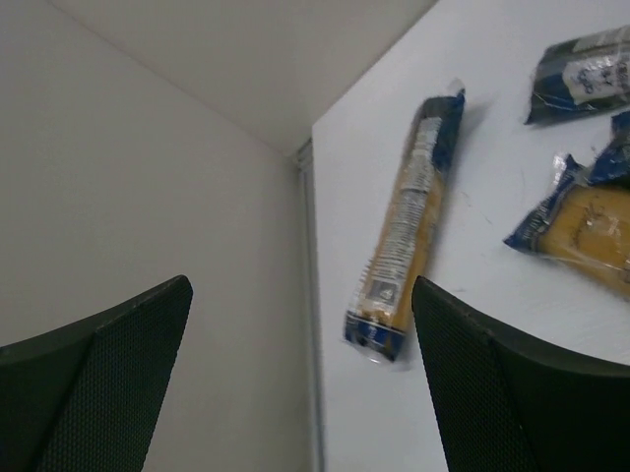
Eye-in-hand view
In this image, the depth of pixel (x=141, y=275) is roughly 422 mm.
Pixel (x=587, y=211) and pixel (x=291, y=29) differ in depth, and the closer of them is pixel (x=587, y=211).
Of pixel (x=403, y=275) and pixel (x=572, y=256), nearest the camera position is pixel (x=572, y=256).
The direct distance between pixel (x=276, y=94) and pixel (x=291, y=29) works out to 112 mm.
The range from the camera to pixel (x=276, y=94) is 672 mm.
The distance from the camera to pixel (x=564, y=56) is 303 mm.
